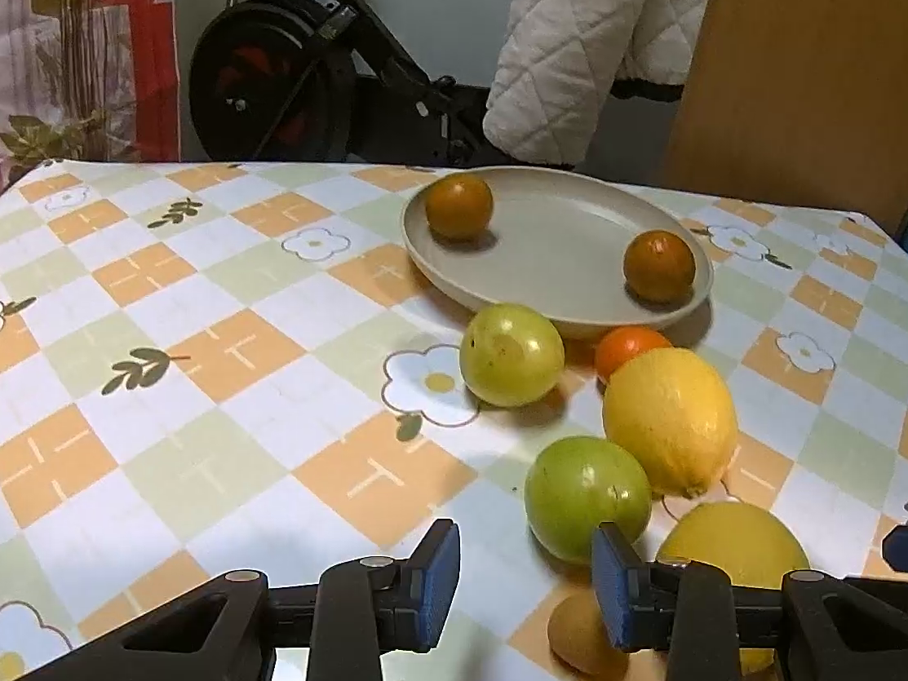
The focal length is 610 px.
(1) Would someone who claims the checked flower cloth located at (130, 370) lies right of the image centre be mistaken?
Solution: yes
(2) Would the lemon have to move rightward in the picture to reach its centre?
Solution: no
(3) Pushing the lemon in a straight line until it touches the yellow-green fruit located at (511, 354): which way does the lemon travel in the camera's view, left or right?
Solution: left
